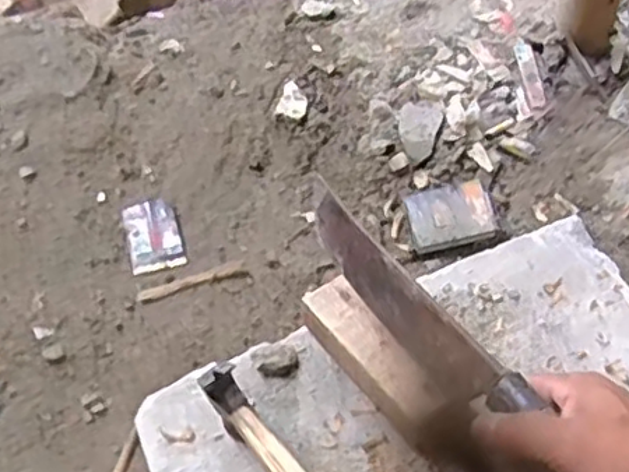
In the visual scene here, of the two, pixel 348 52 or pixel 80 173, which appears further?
pixel 348 52

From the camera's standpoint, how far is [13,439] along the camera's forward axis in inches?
29.01

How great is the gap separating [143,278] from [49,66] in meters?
0.28

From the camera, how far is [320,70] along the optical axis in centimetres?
95.4

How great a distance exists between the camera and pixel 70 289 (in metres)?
0.81

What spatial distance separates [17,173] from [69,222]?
80mm

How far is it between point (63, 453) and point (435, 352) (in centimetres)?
38.4

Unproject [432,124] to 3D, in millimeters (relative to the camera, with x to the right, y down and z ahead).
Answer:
(136, -126, 893)

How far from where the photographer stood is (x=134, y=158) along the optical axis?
87.9 centimetres

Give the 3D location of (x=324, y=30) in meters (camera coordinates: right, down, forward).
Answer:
(0.017, -0.254, 1.000)

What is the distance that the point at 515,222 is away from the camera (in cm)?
83.0

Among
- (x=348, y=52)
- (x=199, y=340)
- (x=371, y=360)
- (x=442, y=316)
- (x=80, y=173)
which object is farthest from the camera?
(x=348, y=52)

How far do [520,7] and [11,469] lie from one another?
79.5 cm

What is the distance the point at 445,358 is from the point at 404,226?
1.075 feet

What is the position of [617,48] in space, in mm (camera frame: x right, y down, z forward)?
(381, -237, 962)

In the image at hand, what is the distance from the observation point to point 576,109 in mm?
934

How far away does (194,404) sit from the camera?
63.6cm

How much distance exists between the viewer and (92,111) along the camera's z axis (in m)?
0.90

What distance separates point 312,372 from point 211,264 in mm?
213

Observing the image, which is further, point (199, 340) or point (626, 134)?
point (626, 134)

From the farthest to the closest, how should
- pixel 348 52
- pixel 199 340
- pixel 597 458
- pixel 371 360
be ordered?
pixel 348 52, pixel 199 340, pixel 371 360, pixel 597 458

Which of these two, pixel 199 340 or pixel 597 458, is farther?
pixel 199 340

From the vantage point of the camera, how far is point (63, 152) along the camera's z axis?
87.7 cm
